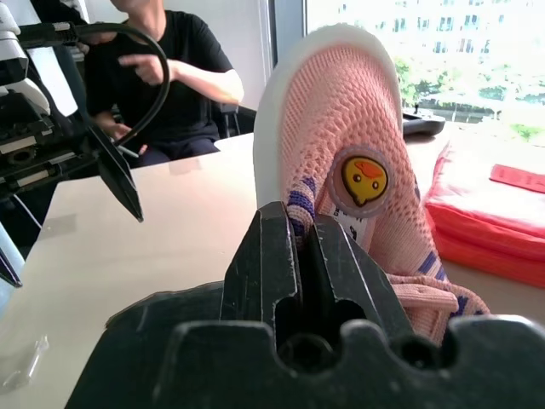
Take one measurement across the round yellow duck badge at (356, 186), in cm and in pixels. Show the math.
Physical span ≈ 2.5 cm
Edge pixels: (347, 214), (370, 150)
Apparent span = √((370 − 347)² + (214 − 150)²) = 68 px
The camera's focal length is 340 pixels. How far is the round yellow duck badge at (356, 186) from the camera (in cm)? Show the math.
Depth = focal length × physical span ÷ apparent span = 340 × 2.5 ÷ 68 = 12.5 cm
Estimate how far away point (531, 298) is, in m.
0.289
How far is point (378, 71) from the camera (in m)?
0.137
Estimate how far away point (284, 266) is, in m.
0.069
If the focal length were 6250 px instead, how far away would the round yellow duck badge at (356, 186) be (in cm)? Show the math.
Depth = focal length × physical span ÷ apparent span = 6250 × 2.5 ÷ 68 = 229.8 cm
